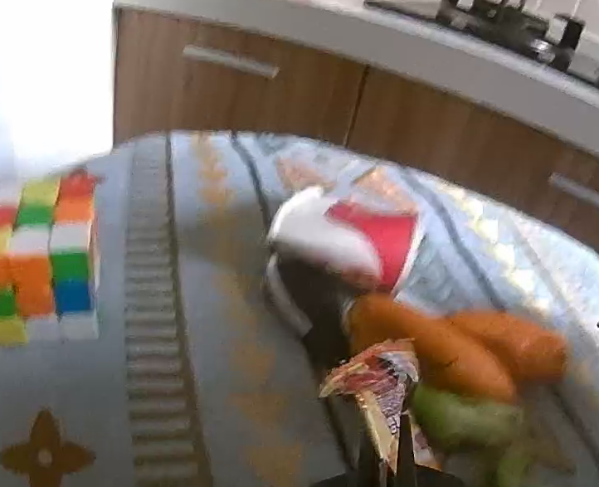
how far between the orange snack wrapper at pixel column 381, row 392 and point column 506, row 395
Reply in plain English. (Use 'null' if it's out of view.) Roughly 0.133 metres in a straight line.
